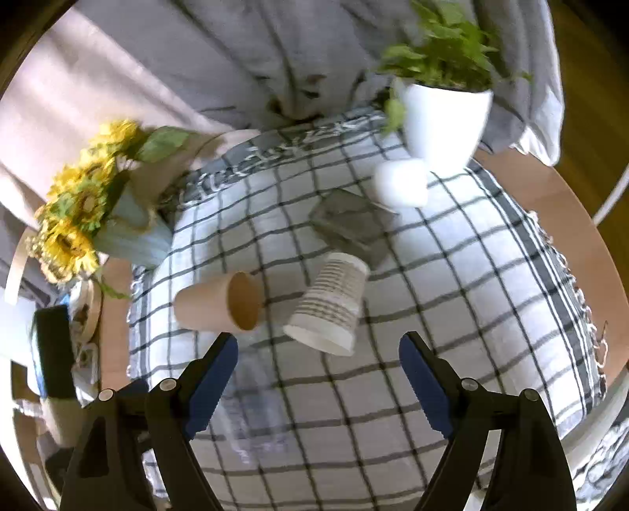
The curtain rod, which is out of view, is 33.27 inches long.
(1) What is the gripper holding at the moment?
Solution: Nothing, its jaws are empty
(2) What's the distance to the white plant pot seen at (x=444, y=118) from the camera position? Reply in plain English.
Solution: It's roughly 9 inches from the lens.
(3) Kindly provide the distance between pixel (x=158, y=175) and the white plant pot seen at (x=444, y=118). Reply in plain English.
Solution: 18 inches or so.
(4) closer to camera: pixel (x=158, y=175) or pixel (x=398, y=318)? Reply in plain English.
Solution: Pixel (x=398, y=318).
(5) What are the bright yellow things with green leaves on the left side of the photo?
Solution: Sunflowers, possibly artificial
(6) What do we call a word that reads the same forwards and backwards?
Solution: A word that reads the same in both directions is called a palindrome.
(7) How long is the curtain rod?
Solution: 33.27 inches
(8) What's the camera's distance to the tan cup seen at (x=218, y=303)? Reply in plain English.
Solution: It's about 9 inches away.
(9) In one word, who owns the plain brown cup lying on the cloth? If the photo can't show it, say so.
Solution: Unknown
